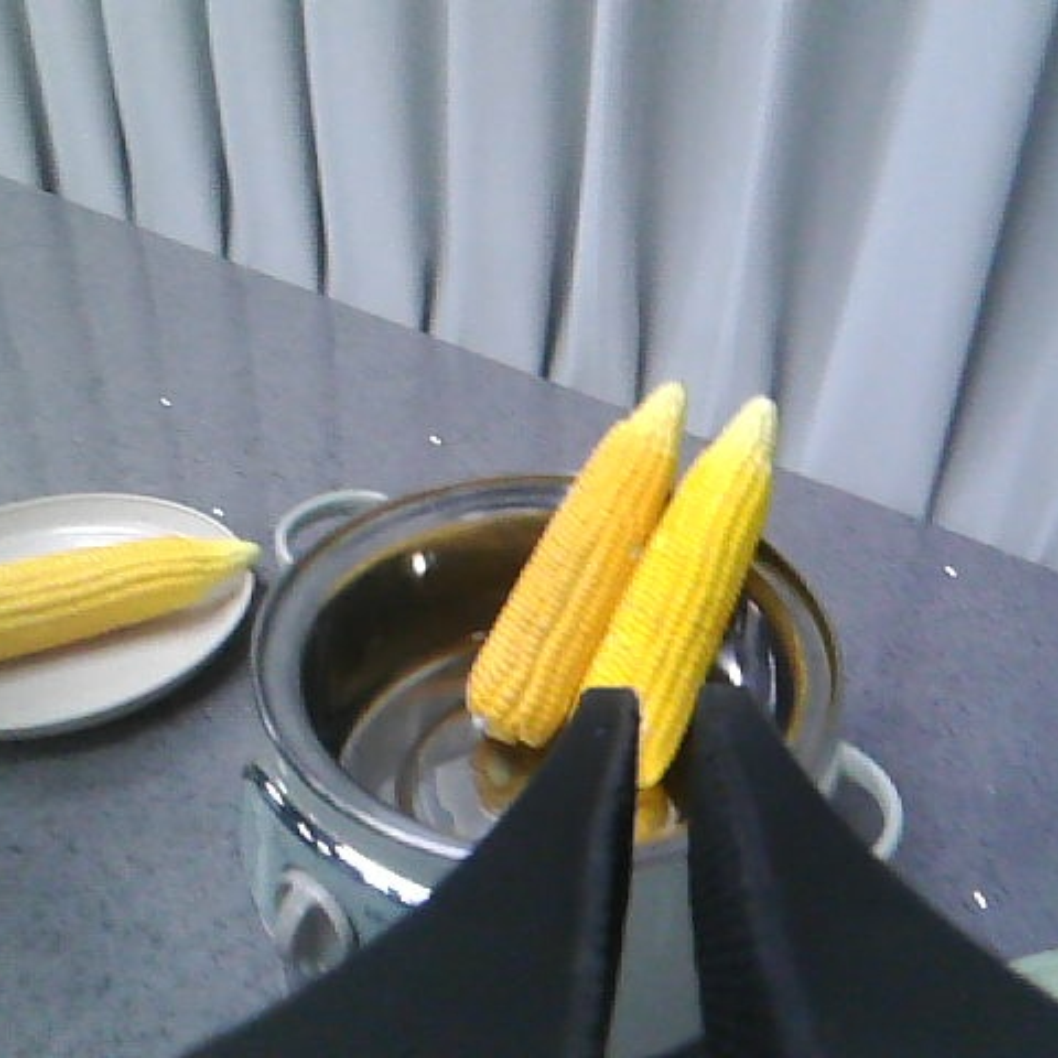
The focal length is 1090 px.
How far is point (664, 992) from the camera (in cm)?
39.5
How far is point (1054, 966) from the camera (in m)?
0.475
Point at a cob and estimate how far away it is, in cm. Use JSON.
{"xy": [49, 600], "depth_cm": 56.7}
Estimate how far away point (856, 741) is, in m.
0.605
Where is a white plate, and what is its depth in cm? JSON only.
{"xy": [80, 684], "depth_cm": 57.0}
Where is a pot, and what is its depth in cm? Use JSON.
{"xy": [344, 726], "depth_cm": 47.6}
